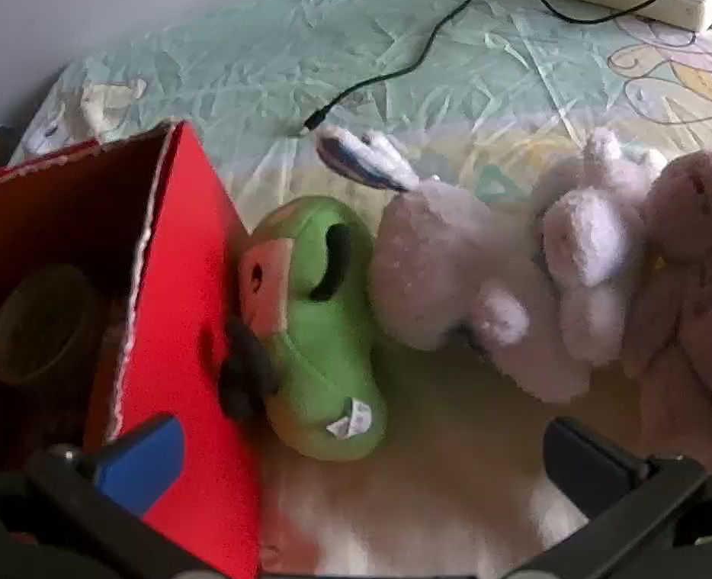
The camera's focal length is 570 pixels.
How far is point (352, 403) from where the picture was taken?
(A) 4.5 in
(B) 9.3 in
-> (B) 9.3 in
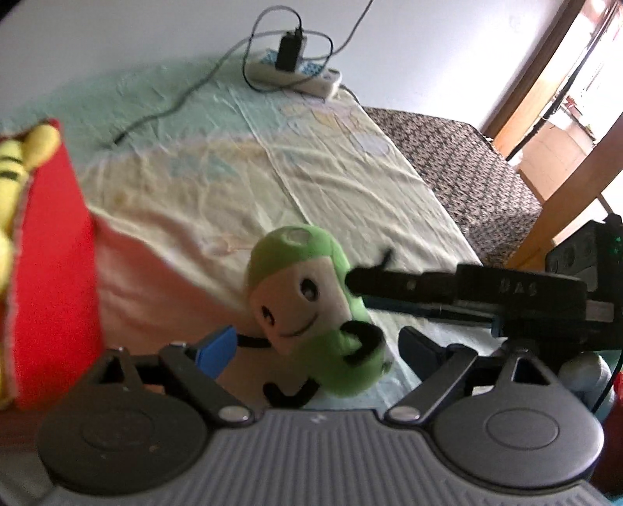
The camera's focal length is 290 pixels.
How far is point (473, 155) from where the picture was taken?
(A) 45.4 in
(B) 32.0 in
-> (B) 32.0 in
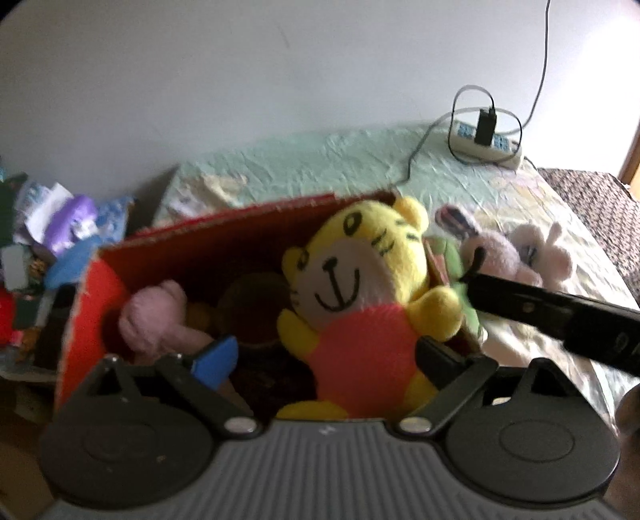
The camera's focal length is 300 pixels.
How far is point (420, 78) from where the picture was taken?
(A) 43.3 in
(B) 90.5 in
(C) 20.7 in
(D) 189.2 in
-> (C) 20.7 in
